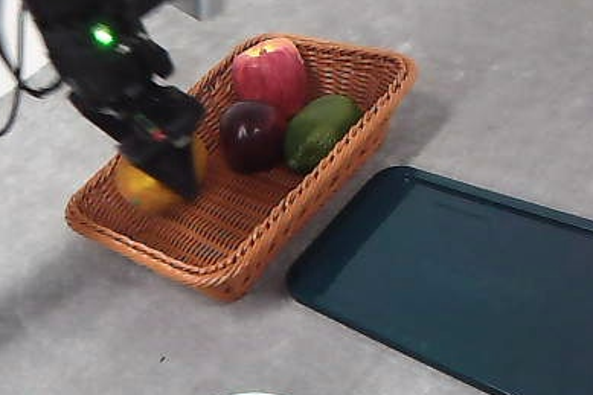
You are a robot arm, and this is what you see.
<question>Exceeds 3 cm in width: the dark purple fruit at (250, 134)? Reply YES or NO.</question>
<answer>YES</answer>
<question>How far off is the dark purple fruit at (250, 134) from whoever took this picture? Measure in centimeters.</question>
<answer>58.9 cm</answer>
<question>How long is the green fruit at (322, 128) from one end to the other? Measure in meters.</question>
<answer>0.075 m</answer>
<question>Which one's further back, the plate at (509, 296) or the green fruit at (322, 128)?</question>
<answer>the green fruit</answer>
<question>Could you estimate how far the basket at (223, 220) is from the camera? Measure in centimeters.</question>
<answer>60.1 cm</answer>
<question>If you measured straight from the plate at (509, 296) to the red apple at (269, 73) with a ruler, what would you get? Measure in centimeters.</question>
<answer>28.8 cm</answer>
